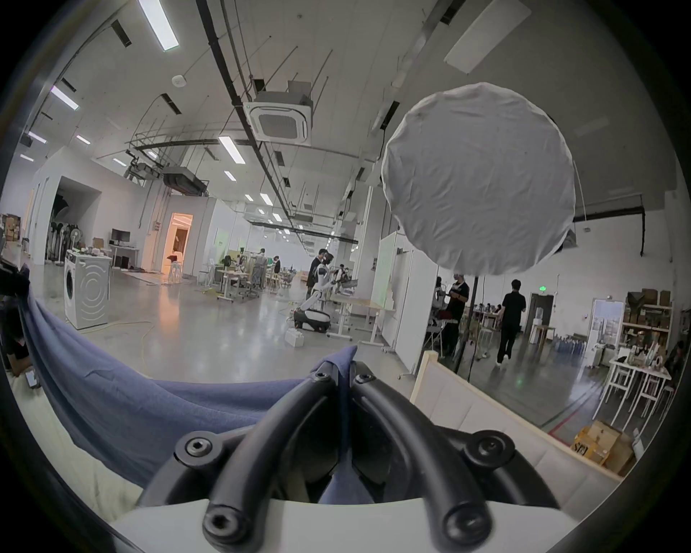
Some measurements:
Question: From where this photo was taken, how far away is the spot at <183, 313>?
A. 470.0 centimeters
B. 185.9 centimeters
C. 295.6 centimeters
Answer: C.

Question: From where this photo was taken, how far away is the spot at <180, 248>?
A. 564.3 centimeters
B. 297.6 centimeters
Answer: A.

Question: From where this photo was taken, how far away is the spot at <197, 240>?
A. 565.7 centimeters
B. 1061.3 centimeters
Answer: A.

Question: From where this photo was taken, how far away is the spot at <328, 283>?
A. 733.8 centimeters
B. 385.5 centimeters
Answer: B.

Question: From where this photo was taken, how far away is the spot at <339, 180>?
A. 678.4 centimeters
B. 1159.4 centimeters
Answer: A.

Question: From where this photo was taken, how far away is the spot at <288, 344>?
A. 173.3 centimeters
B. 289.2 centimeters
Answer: B.

